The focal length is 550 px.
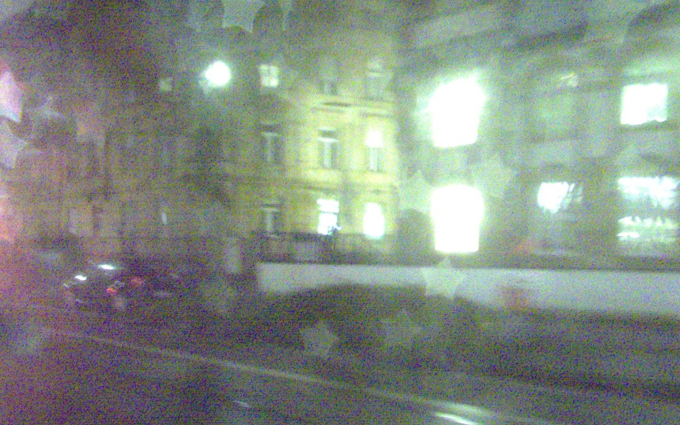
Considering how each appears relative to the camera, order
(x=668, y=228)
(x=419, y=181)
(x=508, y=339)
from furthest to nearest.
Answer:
(x=419, y=181)
(x=668, y=228)
(x=508, y=339)

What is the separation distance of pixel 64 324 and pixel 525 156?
47.8 feet

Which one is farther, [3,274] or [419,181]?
[3,274]

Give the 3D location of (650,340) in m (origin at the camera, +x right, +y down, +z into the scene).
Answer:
(4.83, 1.98, 9.54)

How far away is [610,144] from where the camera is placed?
1765cm

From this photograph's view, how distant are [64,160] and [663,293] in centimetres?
3331

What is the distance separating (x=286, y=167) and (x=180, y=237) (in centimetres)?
644

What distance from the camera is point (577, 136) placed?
18144mm

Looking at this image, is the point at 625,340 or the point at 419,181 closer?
the point at 625,340

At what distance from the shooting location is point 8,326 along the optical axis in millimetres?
10379

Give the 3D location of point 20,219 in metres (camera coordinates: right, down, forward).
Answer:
(-22.84, 0.42, 36.87)

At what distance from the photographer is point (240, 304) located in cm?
1114

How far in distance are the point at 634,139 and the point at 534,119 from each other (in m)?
2.85

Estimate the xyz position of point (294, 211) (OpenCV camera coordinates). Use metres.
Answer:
(-2.43, -0.04, 28.62)

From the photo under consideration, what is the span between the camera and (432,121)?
20570 mm

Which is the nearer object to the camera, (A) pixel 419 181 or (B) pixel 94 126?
(A) pixel 419 181

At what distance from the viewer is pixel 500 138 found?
19190 mm

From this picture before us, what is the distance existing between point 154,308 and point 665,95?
18.0 m

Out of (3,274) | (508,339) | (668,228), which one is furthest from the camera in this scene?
(3,274)

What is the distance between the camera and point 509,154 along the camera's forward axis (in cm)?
1904

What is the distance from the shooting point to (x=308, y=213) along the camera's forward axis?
29.1 m

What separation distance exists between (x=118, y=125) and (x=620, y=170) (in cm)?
2476

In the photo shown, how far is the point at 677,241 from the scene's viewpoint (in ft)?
55.0
